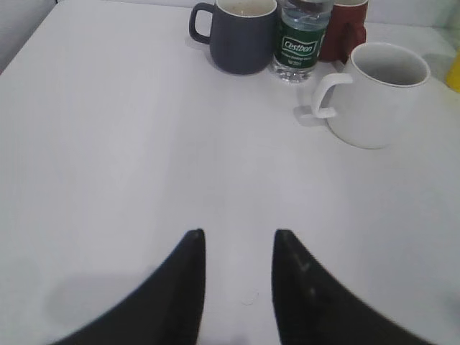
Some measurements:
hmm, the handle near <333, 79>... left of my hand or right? Right
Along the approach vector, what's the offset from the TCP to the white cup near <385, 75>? Approximately 325 millimeters
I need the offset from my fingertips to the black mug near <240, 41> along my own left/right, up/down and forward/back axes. 7 millimeters right, 56 millimeters up and 366 millimeters forward
